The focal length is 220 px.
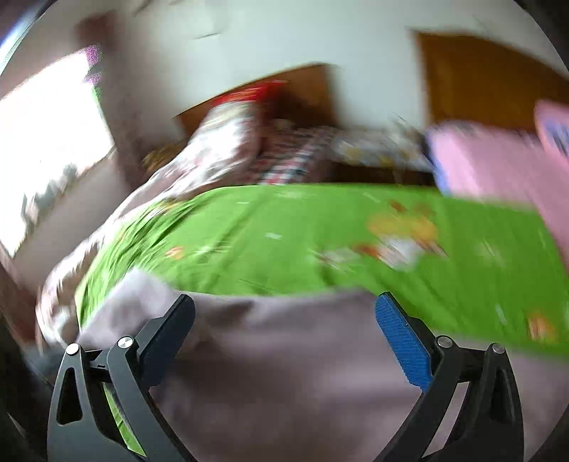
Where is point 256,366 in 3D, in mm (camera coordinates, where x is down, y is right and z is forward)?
(118, -26, 171)

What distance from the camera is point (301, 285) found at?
0.279m

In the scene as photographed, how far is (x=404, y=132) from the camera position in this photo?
3.434 feet

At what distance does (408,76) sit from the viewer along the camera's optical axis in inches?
35.72

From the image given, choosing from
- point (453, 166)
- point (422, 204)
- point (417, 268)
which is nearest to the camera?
point (417, 268)

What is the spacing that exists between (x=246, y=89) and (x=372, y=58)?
0.902m

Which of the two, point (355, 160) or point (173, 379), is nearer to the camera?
point (173, 379)

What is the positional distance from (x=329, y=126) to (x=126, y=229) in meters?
1.344

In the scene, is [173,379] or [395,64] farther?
[395,64]

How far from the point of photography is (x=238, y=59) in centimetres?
121.2

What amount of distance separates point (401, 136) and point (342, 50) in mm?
659

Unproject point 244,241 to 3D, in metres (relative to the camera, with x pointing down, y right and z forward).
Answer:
(0.011, -0.071, 0.380)

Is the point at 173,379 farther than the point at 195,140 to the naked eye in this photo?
No

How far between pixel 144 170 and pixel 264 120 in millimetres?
1399

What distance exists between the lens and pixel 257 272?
12.45 inches

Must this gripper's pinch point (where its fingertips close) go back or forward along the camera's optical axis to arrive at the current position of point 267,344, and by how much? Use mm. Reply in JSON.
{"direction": "forward", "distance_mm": 55}

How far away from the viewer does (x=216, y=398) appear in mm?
151

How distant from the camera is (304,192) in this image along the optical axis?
1.484 feet

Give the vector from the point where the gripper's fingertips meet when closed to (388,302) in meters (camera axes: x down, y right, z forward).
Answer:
(-0.004, 0.048, -0.036)

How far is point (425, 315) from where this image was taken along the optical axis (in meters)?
0.196

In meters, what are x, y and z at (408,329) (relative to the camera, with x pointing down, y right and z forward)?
(0.038, 0.049, 0.072)

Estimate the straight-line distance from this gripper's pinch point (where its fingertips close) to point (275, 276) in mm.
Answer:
175

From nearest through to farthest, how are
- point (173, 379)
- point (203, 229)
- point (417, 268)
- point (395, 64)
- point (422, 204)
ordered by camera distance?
point (173, 379) → point (417, 268) → point (422, 204) → point (203, 229) → point (395, 64)

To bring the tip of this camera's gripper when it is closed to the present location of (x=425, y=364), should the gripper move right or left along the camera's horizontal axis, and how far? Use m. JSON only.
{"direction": "right", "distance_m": 0.047}

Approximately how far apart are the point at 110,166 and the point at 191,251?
209.4 centimetres

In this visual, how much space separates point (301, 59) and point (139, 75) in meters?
1.759

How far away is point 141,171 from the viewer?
178.7 cm
